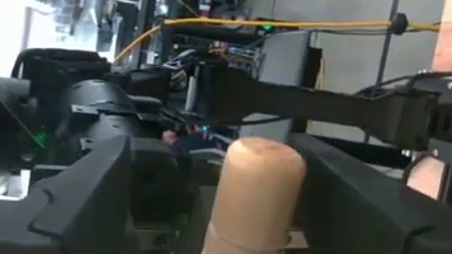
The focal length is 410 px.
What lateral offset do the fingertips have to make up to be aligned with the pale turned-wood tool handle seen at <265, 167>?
0.9 centimetres to the right.
